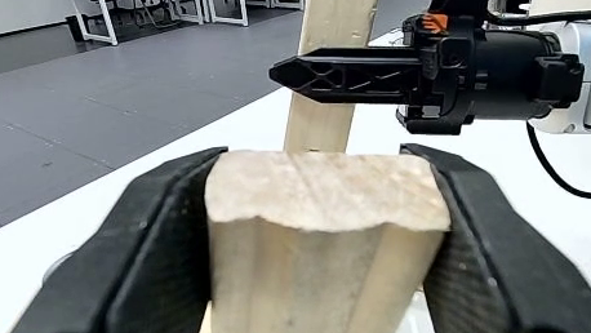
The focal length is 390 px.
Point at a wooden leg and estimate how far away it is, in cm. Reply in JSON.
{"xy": [324, 239], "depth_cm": 6.5}
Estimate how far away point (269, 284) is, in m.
0.071
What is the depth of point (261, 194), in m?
0.070
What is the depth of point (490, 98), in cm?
21.1
